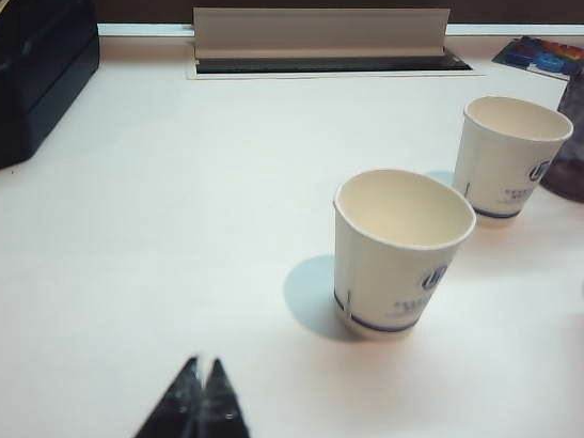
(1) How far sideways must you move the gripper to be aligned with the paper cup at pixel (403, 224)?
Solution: right by 10.3 centimeters
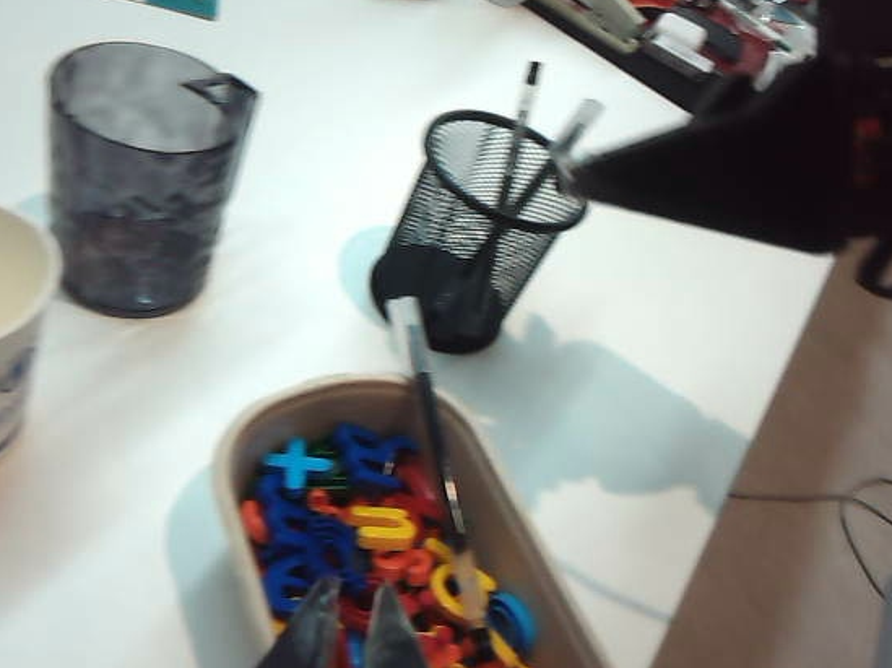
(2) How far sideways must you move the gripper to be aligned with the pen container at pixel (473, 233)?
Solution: right by 3.0 centimeters
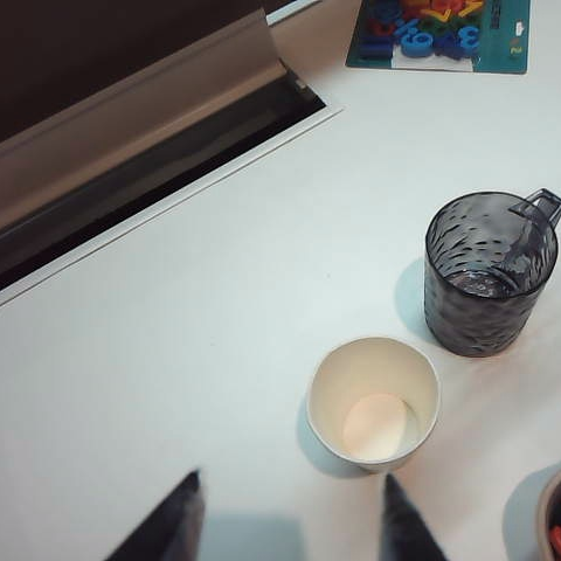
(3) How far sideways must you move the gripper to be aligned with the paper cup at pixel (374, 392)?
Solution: right by 3.0 centimeters
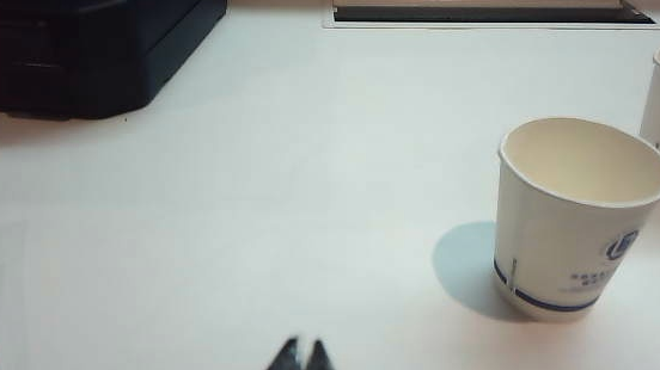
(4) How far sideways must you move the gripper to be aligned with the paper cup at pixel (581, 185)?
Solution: right by 12.6 centimeters
